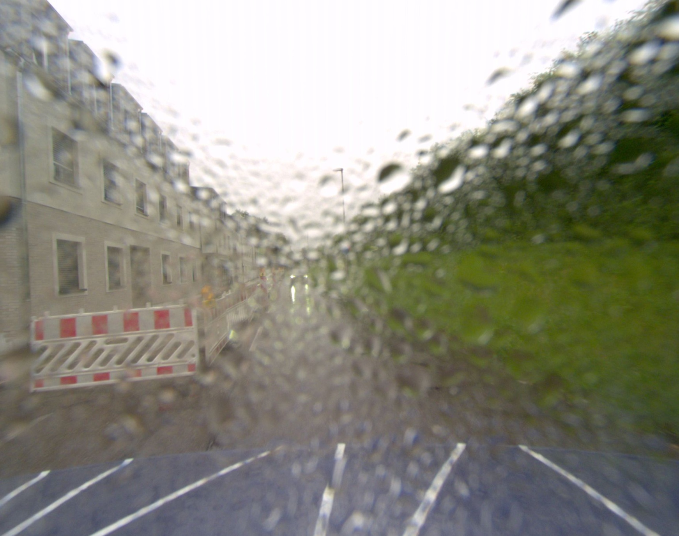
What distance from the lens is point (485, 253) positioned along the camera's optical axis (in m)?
11.0

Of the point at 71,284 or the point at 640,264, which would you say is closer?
the point at 640,264

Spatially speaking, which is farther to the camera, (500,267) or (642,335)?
(500,267)

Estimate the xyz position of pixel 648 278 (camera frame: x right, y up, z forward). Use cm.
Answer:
(488, -17, 555)

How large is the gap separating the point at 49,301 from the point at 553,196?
1281cm

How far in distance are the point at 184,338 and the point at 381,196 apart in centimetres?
2366

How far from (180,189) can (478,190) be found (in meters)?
15.6

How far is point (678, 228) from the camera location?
629cm

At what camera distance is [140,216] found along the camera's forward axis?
14.2 meters

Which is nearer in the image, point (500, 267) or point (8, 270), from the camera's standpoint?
point (8, 270)

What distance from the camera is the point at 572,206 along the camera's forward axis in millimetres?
8600

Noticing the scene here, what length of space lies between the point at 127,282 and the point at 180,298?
20.1ft

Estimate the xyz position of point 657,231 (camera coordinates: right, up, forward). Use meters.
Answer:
(5.90, 0.68, 6.52)

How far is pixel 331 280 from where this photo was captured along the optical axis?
94.6ft

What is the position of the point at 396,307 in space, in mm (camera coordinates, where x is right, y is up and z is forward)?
(1828, -1271, 11290)

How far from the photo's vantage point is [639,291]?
17.6 ft

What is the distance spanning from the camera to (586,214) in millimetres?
8281

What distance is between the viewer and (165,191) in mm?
17490

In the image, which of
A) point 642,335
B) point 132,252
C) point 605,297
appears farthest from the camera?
point 132,252

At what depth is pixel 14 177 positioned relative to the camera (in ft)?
25.3

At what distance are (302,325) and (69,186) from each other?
7.51m

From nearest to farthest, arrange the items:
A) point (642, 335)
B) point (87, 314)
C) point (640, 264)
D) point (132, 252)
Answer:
point (642, 335), point (640, 264), point (87, 314), point (132, 252)

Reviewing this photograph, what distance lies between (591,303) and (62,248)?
1197 centimetres
